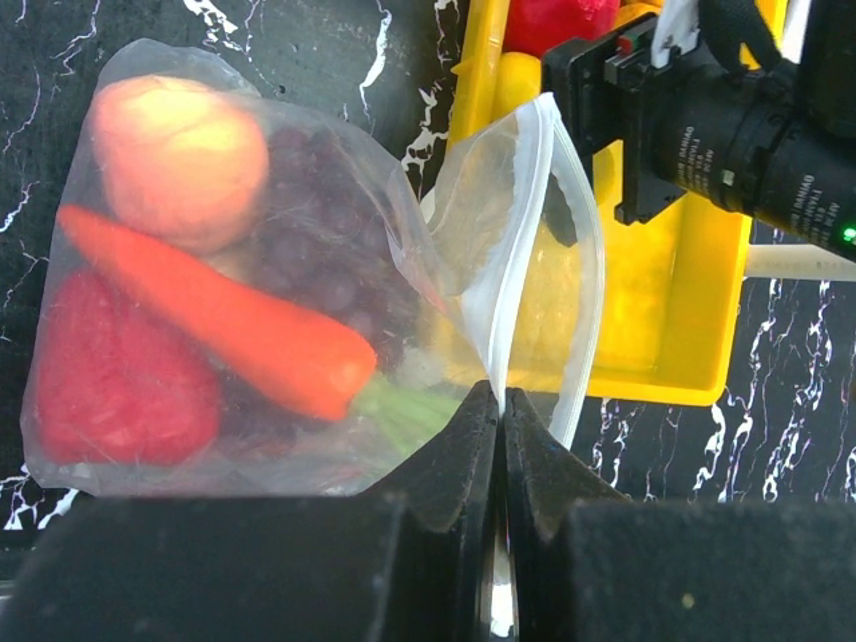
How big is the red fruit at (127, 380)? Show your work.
True span ≈ 7.1 cm
Opposite edges: (127, 300), (127, 464)
Span in the image = 464 - 300 = 164 px
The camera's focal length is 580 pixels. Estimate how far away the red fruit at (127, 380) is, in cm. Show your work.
Depth = focal length × true span / span in the image = 580 × 7.1 / 164 = 25.1 cm
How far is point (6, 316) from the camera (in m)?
0.27
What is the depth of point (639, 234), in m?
0.46
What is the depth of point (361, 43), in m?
0.34
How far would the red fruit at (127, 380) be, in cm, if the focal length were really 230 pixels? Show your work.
Depth = focal length × true span / span in the image = 230 × 7.1 / 164 = 10.0 cm
